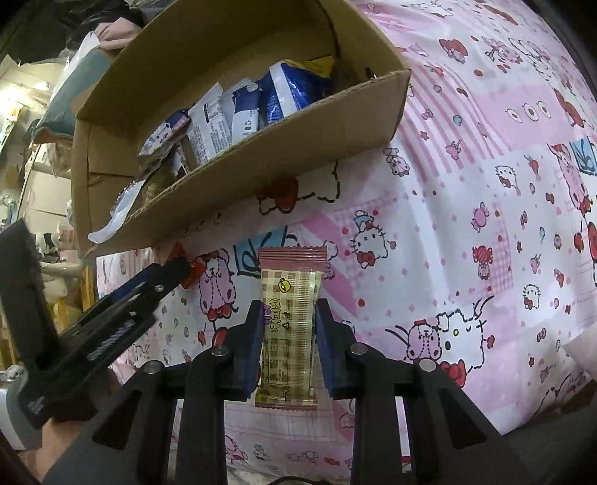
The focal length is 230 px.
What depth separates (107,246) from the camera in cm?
14.8

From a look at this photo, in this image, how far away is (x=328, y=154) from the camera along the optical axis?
0.138 meters

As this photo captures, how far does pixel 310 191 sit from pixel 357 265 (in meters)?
0.065

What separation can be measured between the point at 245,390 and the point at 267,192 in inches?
6.01

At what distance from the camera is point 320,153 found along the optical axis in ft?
0.429

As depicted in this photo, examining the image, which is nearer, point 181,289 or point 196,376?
point 196,376

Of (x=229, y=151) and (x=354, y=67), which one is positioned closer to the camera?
(x=229, y=151)

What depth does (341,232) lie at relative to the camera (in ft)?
0.506

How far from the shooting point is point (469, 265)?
11.0cm

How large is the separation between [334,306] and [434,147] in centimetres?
13.2

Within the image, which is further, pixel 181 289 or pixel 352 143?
pixel 181 289

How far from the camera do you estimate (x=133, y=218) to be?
11.4cm

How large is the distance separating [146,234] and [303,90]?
0.552 feet

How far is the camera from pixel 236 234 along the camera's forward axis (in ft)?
0.630

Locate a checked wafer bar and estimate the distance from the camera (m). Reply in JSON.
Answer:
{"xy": [289, 320], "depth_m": 0.113}

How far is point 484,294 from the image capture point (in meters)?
0.104

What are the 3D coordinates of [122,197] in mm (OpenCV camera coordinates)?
(-125, -38, 137)

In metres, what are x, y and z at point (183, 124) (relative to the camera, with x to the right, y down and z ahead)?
(-0.109, -0.129, 0.195)
